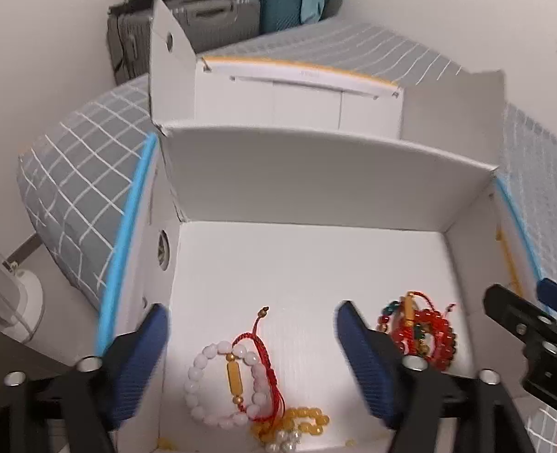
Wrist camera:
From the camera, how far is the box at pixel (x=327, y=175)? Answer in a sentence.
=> Seen from the camera, the box at pixel (x=327, y=175) lies at a depth of 0.239 metres.
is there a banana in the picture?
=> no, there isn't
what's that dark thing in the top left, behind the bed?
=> looks like a dark grey suitcase
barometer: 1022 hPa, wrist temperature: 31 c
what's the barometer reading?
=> 1022 hPa
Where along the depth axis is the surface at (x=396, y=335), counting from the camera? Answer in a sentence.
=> From where the picture was taken, the surface at (x=396, y=335) is about 0.228 metres away.
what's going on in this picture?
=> a gripper is reaching over an open white box with some beaded bracelets inside, sitting on a bed with a grey checked cover.
